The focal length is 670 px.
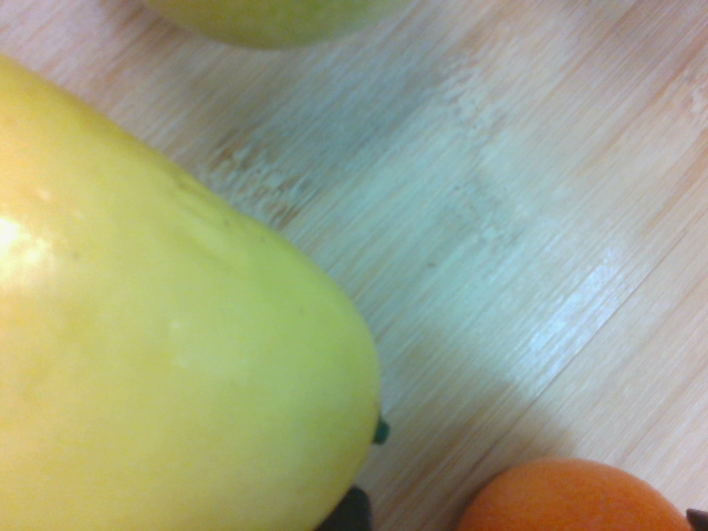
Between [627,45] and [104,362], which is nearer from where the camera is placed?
[104,362]

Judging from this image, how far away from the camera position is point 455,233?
145mm

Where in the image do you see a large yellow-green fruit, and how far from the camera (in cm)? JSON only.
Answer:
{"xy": [166, 321], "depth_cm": 7.8}

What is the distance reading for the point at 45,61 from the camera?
117mm

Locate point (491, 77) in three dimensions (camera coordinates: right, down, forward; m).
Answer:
(0.029, -0.039, 0.144)

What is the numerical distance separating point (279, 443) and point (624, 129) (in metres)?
0.114

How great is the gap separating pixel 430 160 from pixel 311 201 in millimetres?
27

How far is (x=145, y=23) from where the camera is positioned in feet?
0.397

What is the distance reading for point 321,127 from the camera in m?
0.133

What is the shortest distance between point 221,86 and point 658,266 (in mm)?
109

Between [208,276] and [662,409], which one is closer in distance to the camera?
[208,276]

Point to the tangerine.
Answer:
(574,498)

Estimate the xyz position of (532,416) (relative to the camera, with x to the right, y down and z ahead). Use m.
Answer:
(0.041, 0.036, 0.154)

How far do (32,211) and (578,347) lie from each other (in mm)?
124

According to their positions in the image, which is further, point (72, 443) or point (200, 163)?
point (200, 163)

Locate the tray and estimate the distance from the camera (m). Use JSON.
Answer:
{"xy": [532, 220], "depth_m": 0.150}

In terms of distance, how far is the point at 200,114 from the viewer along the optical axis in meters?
0.126

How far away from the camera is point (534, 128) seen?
0.149 m

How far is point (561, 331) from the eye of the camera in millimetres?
155

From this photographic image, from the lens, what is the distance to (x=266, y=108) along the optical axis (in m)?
0.129
